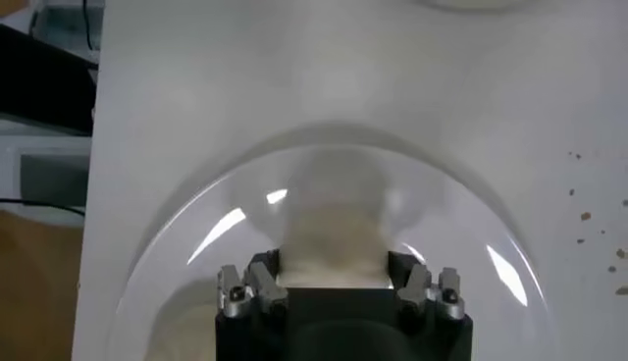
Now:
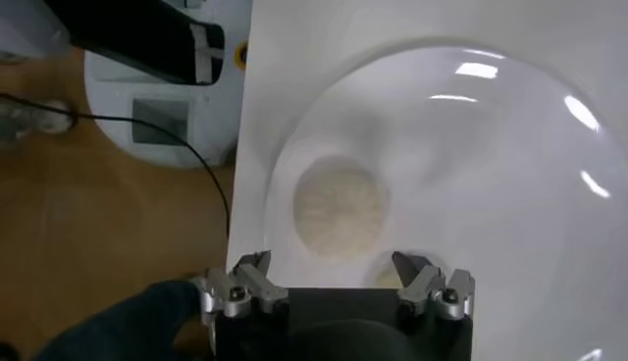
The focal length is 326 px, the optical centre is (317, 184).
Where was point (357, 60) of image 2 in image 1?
[232, 153]
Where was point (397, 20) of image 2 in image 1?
[278, 103]
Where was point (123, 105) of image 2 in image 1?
[8, 162]
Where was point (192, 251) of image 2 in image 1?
hidden
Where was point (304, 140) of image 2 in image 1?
[159, 267]
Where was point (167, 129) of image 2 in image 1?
[67, 188]
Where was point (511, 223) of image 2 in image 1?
hidden
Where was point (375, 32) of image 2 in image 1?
[252, 119]
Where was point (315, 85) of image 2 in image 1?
[180, 186]
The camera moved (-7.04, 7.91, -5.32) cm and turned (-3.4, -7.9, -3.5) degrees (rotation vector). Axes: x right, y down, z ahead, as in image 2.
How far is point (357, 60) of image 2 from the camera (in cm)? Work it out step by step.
In image 1: (232, 153)
Lens distortion: small
Without the rotation = (232, 153) rotated by (3.4, 7.9, 3.5) degrees = (281, 131)
Disparity in x = 281 - 357 = -76 px
Pixels from centre = 281 - 317 = -36 px
Depth = (focal length × move right - pixels from centre × move ahead) / disparity = (326 × (-7.04) - (-36) × (-5.32)) / (-76) = (-2295.04 - 191.52) / (-76) = -2486.56 / (-76) = 32.7 cm
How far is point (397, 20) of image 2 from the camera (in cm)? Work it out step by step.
In image 1: (278, 103)
Lens distortion: small
Without the rotation = (278, 103) rotated by (3.4, 7.9, 3.5) degrees = (329, 82)
Disparity in x = 329 - 397 = -68 px
Pixels from centre = 329 - 317 = 12 px
Depth = (focal length × move right - pixels from centre × move ahead) / disparity = (326 × (-7.04) - 12 × (-5.32)) / (-68) = (-2295.04 - (-63.84)) / (-68) = -2231.2 / (-68) = 32.8 cm
